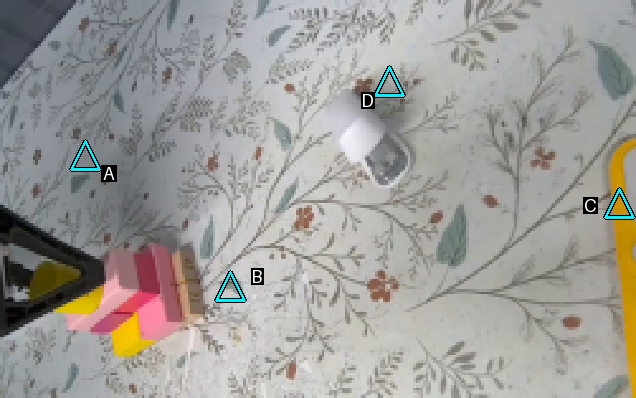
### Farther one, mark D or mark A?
Mark A.

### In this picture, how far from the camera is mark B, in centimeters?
33.0 cm.

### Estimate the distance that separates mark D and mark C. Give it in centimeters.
15.6 cm.

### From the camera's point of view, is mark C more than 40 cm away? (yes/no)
No.

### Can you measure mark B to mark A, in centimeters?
25.0 cm.

